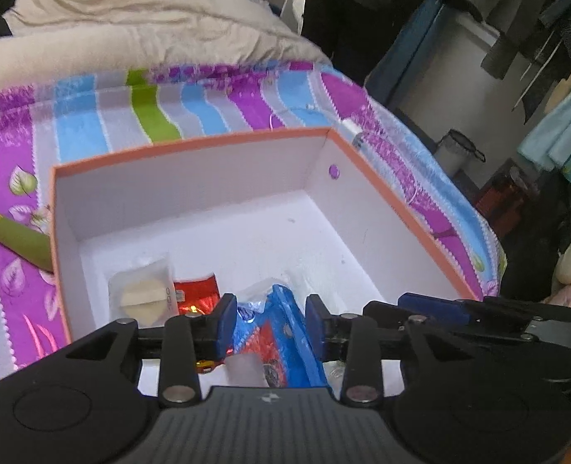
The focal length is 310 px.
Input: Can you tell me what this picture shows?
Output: A black gripper is poised over an open white box with brownish edges, which holds a few items in red, blue and white and sits on brightly patterned fabric.
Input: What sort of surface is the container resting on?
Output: A colourful patterned fabric
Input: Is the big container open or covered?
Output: Open at the top
Input: How far off is the point located at (x=196, y=293) from whoever took this picture?
Output: The point located at (x=196, y=293) sits about 0.284 m away.
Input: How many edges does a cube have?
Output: A cube has twelve edges.
